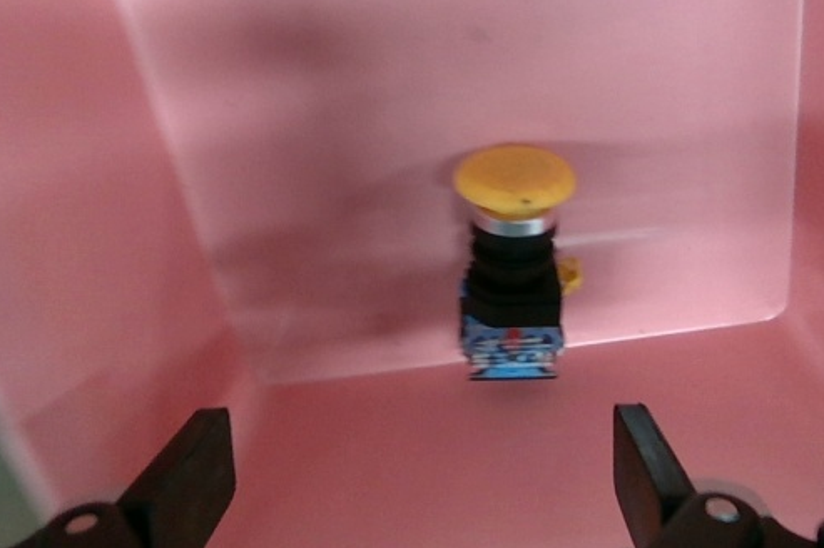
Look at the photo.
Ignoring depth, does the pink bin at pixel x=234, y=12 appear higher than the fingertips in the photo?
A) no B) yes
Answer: B) yes
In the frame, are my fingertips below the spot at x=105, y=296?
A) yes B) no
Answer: A) yes
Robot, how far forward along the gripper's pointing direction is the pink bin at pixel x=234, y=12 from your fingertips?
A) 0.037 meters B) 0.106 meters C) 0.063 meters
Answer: C) 0.063 meters
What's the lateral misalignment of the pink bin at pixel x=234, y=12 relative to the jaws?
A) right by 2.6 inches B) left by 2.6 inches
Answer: B) left by 2.6 inches
